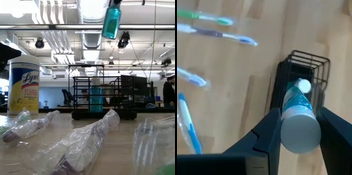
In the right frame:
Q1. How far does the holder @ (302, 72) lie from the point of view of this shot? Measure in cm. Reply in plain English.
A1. The holder @ (302, 72) sits 38.8 centimeters from the camera.

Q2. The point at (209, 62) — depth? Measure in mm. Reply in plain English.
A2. Relative to the camera, the point at (209, 62) sits at a depth of 373 millimeters.

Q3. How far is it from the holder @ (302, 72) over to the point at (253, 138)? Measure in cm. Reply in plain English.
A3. The distance from the holder @ (302, 72) to the point at (253, 138) is 33.6 centimeters.

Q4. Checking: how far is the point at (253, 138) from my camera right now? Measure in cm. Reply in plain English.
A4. Relative to the camera, the point at (253, 138) sits at a depth of 6.8 centimeters.

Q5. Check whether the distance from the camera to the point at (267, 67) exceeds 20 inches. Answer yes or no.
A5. No.

